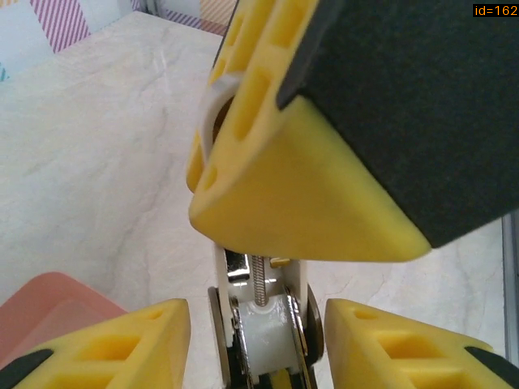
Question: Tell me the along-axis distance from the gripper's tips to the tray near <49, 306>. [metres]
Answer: Roughly 0.132 metres

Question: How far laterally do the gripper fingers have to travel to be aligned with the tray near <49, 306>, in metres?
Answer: Left 0.176 metres

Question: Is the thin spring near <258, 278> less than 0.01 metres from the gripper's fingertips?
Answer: No

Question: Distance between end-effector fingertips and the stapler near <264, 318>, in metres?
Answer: Roughly 0.015 metres

